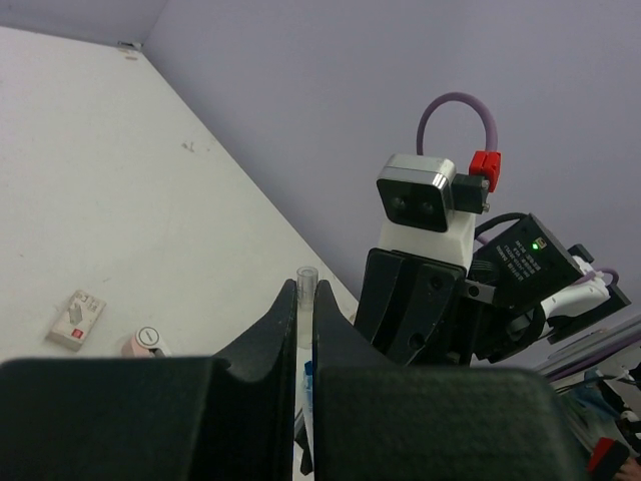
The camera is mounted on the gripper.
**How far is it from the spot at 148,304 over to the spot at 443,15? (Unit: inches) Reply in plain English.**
The vector from the spot at 148,304 to the spot at 443,15 has a length of 24.4 inches.

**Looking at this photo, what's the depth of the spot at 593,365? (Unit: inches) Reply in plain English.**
The spot at 593,365 sits 26.6 inches from the camera.

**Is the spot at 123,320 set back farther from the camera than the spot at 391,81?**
no

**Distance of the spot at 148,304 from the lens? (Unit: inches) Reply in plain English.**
The distance from the camera to the spot at 148,304 is 17.9 inches.

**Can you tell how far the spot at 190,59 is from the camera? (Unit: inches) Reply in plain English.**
The distance from the camera to the spot at 190,59 is 32.1 inches.

